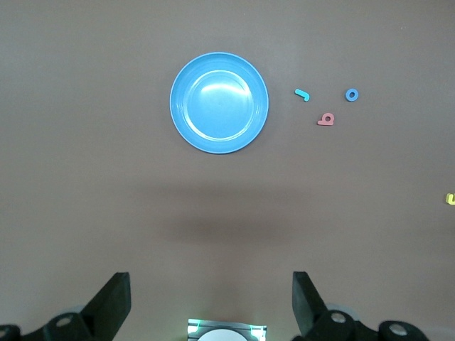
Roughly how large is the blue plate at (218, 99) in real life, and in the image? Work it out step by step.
Physical size ≈ 19.8 cm
Opposite edges: (219, 52), (219, 153)
Apparent size = 153 - 52 = 101 px
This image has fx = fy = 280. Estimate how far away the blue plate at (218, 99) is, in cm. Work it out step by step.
Depth = focal length * physical size / apparent size = 280 * 19.8 / 101 = 54.9 cm
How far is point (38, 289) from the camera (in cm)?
66.2
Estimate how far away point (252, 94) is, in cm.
55.8
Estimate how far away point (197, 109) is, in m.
0.567
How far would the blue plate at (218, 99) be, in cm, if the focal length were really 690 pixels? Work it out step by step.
Depth = focal length * physical size / apparent size = 690 * 19.8 / 101 = 135.3 cm
